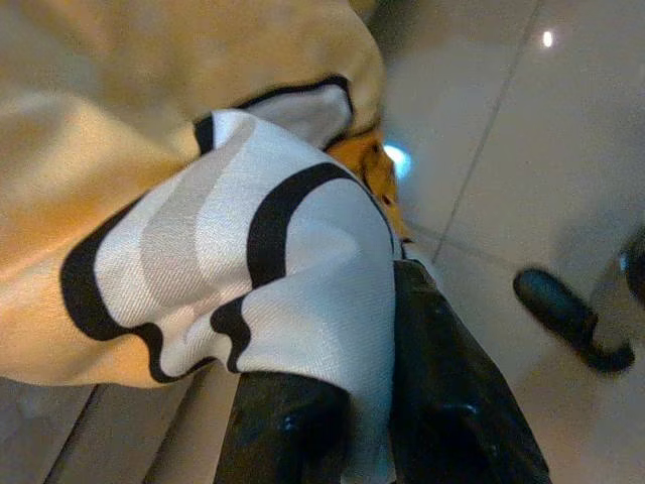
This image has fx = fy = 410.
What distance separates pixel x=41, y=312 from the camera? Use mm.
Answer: 91 millimetres
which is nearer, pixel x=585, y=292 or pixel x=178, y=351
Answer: pixel x=178, y=351
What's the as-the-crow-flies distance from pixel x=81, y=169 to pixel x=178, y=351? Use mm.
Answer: 50 millimetres
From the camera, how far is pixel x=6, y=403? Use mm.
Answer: 287 millimetres
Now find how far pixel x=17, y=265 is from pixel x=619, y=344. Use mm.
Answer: 720 millimetres
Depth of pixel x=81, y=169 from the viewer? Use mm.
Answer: 98 millimetres
